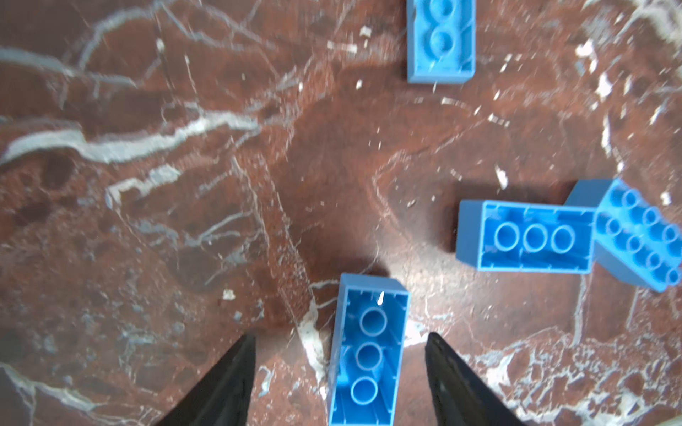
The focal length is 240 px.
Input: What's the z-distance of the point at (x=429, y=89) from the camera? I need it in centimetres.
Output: 13.2 cm
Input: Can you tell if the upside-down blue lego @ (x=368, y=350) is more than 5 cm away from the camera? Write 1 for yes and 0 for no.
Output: 1
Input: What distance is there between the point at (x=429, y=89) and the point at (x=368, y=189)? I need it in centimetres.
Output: 6.2 cm
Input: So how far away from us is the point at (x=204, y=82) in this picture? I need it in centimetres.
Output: 11.8 cm
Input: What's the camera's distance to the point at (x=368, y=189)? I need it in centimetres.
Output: 13.2 cm
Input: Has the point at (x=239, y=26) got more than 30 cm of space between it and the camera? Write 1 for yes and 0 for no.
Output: 0
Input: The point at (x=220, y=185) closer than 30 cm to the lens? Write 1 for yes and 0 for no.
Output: 1
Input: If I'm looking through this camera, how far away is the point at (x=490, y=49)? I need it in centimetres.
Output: 13.4 cm
